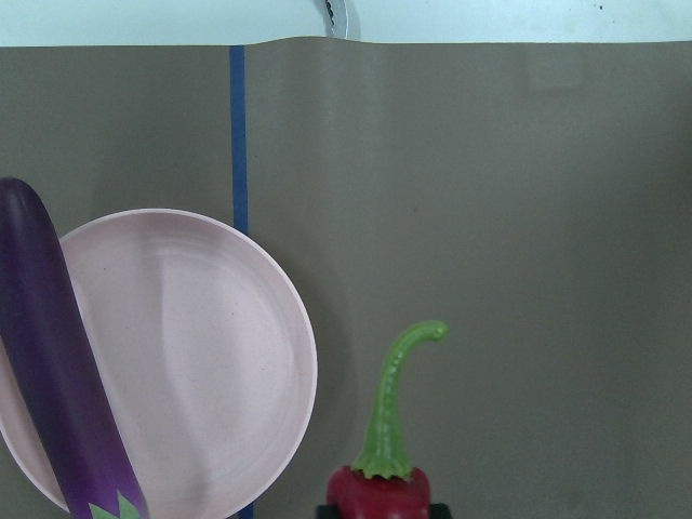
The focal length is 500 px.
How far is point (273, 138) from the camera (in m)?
0.345
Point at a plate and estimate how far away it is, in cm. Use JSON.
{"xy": [198, 323], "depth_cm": 33.5}
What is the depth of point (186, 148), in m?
0.344
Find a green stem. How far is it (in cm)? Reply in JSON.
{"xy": [383, 458], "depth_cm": 13.2}
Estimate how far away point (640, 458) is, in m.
0.345
